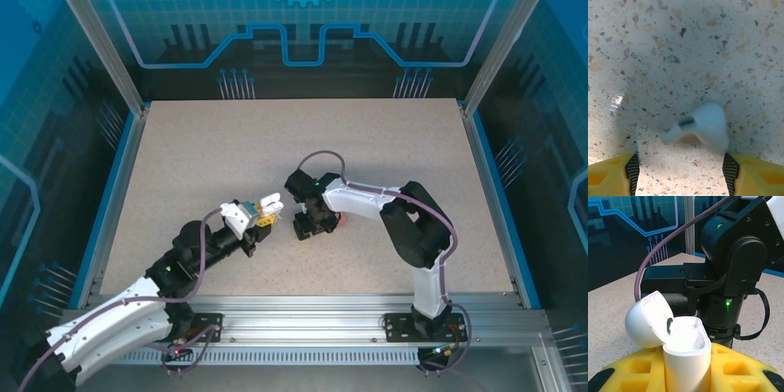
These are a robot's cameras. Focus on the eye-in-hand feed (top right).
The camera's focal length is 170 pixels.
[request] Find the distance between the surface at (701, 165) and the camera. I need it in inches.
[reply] Around 3.7 inches
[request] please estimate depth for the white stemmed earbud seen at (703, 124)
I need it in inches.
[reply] Around 3.1 inches
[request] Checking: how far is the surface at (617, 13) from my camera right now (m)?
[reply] Around 0.068 meters
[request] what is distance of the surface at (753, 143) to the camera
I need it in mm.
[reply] Around 87 millimeters
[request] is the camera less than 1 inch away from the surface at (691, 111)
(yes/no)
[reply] No
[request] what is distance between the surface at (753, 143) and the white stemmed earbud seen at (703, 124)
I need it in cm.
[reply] Around 3.0 centimeters
